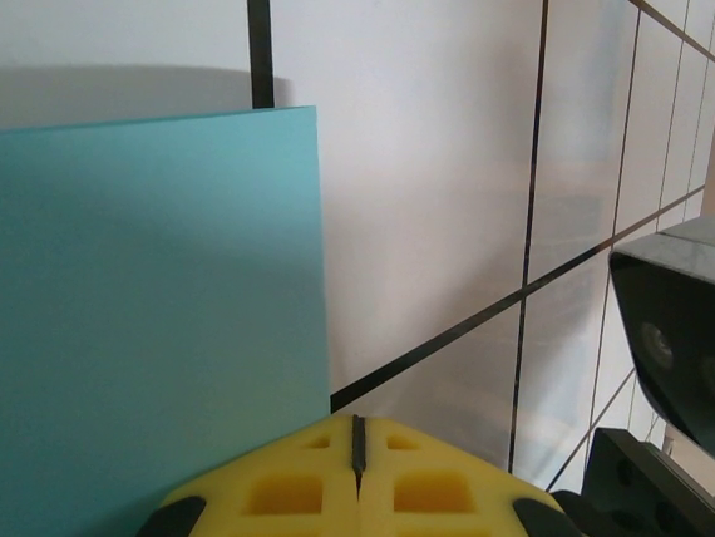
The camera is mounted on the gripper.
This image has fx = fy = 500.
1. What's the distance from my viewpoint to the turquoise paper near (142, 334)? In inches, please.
The depth is 2.3in.
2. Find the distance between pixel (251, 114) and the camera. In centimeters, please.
Pixel (251, 114) sits about 6.4cm away.
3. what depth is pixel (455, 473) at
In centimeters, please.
Around 7.1cm.
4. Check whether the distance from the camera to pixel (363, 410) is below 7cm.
no
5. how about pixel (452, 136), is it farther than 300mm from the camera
no
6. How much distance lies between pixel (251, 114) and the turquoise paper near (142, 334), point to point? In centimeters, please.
Estimated: 3.1cm.
